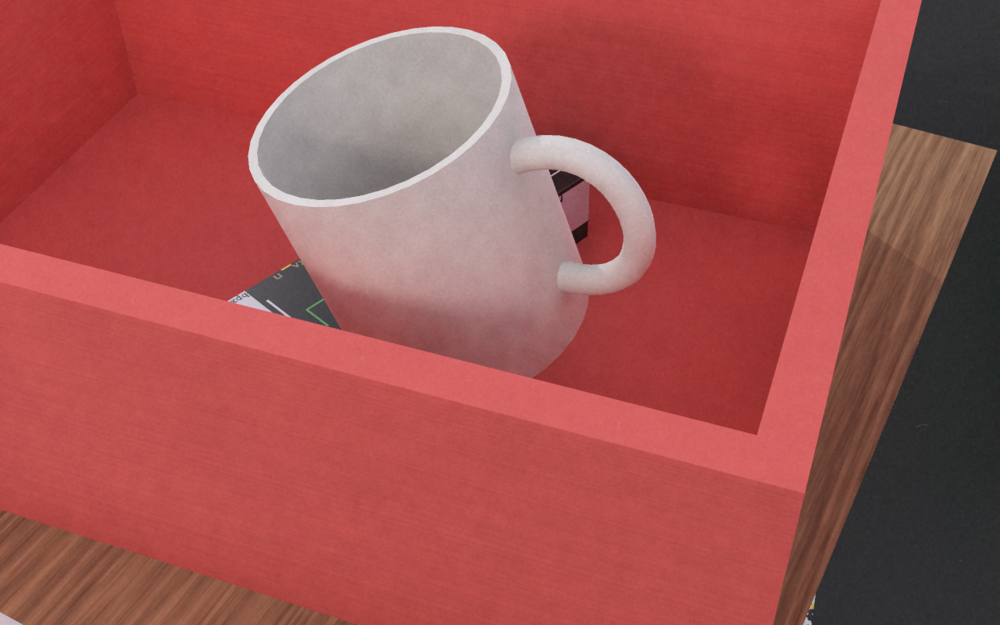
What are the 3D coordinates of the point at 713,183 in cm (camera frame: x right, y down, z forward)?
(9.4, -5.7, 53.8)

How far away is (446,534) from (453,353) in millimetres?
64

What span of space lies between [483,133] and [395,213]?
0.034 metres

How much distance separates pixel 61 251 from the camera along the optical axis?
0.535 metres

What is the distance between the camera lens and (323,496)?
1.166 ft

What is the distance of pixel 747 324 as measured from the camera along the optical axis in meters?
0.494

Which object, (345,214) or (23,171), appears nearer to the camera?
(345,214)

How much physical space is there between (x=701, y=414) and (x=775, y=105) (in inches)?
5.34

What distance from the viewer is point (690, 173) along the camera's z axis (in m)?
0.539

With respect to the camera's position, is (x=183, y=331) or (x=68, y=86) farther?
(x=68, y=86)

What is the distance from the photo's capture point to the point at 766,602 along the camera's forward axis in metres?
0.315

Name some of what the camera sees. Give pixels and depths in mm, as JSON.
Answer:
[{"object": "mug", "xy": [452, 224], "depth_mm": 353}]

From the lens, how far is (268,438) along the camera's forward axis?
34.6 cm

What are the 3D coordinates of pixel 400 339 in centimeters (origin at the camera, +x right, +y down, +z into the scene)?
(-3.1, 0.8, 38.3)

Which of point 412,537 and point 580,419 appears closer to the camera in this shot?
point 580,419

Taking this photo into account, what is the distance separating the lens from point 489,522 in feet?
1.098

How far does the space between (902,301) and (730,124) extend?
10.3cm

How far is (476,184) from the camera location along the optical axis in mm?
351
